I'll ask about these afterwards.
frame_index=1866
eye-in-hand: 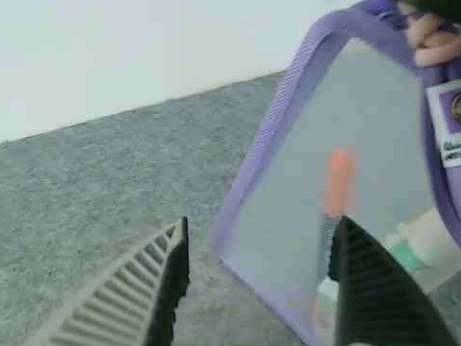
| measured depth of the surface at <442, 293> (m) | 0.354 |
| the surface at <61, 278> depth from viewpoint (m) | 0.355 |
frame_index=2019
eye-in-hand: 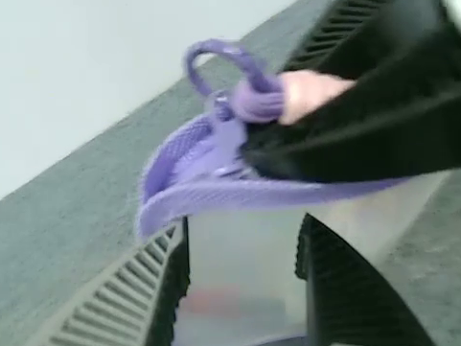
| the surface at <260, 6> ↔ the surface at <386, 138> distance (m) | 0.619 |
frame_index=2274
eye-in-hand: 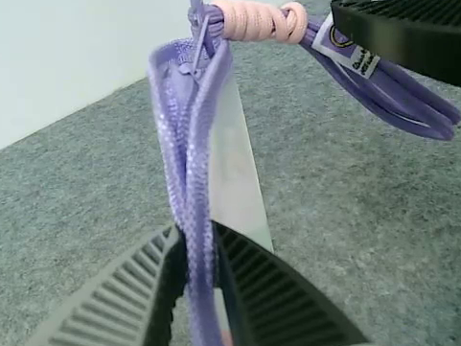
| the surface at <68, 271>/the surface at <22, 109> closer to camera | surface at <68, 271> |
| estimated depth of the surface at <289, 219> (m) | 0.372 |
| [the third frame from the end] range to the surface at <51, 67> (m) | 0.486 |
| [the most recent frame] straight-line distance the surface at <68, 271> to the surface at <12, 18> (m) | 0.281 |
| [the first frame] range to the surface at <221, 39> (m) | 0.575 |
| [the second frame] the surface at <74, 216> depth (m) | 0.464 |
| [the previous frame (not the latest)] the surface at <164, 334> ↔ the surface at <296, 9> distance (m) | 0.677 |
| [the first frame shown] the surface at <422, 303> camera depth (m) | 0.092 |
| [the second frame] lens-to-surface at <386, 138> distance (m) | 0.099 |
